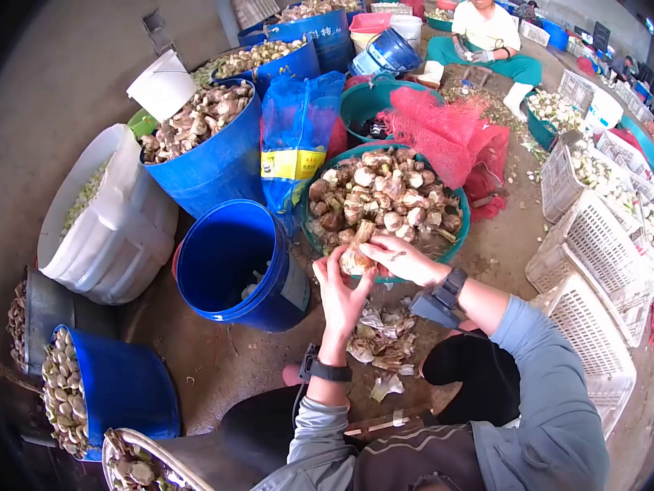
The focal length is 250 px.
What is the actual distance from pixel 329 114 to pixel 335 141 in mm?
113

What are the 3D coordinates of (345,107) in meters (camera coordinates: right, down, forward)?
(0.090, -0.727, 1.178)

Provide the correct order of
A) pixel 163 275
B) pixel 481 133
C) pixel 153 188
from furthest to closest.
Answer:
pixel 163 275
pixel 153 188
pixel 481 133

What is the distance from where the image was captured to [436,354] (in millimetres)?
568

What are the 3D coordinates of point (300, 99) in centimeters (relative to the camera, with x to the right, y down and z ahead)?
(-9.7, -49.6, 74.8)

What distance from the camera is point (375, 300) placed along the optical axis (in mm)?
822

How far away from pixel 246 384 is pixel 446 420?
2.171 feet

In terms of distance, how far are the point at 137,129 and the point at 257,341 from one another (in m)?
1.153

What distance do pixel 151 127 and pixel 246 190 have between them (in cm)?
65.0

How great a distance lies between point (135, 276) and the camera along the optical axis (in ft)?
2.861

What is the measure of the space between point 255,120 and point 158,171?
404mm

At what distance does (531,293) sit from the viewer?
28.38 inches

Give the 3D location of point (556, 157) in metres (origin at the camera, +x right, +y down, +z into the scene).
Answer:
(1.060, -0.419, 0.741)

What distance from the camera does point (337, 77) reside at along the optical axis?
801 mm

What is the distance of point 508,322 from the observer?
255 millimetres

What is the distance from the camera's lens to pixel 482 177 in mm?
944

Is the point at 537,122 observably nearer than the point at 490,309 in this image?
No

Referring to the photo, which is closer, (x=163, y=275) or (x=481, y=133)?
(x=481, y=133)

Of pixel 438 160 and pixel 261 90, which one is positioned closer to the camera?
pixel 438 160

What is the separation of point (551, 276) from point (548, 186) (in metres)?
0.571

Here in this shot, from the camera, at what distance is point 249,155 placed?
82.8 cm

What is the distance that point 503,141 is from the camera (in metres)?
0.872

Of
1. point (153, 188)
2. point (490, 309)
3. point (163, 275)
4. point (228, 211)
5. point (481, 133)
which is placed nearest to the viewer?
point (490, 309)
